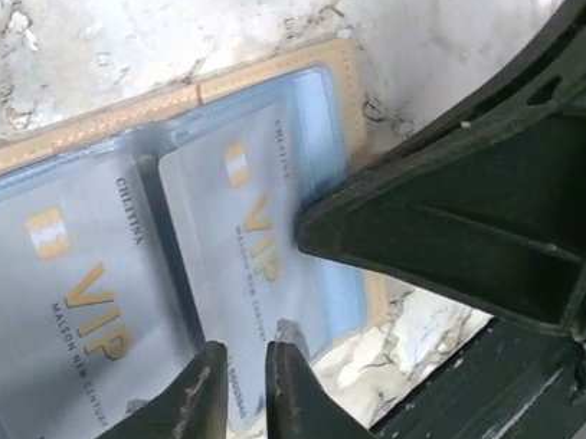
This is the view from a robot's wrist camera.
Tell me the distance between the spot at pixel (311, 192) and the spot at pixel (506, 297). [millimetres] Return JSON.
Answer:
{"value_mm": 66}
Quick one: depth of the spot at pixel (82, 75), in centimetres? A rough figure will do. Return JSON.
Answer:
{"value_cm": 15}
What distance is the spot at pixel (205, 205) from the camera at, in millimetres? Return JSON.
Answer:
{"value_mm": 177}
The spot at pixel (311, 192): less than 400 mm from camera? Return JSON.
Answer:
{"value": true}
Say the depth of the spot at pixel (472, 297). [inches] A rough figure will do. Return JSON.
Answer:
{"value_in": 7}
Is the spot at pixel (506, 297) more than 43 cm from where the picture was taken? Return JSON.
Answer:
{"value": false}
